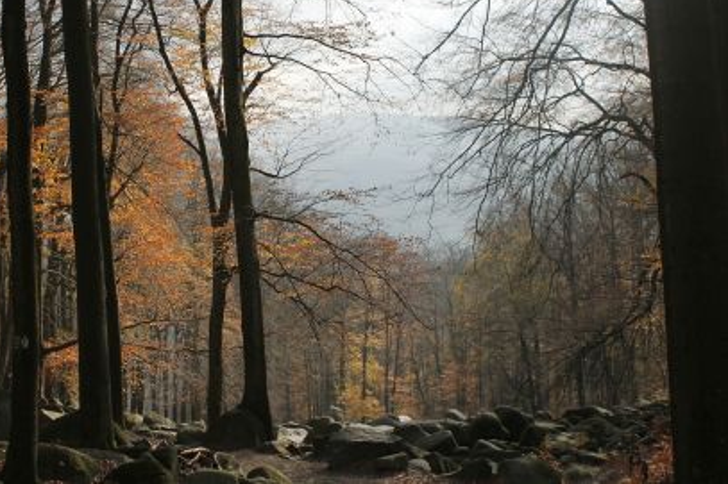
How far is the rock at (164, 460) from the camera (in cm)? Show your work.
Edge pixels: (154, 449), (177, 478)
True size ~ 37.2 cm
Size in pixels = sqrt((177 - 154)**2 + (478 - 449)**2) = 37 px
Focal length ~ 830 px
Depth = focal length * true size / size in pixels = 830 * 37.2 / 37 = 834.5 cm
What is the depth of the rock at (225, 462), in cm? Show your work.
Edge pixels: (215, 462), (238, 462)
True size ~ 27.5 cm
Size in pixels = 238 - 215 = 23 px
Depth = focal length * true size / size in pixels = 830 * 27.5 / 23 = 992.4 cm
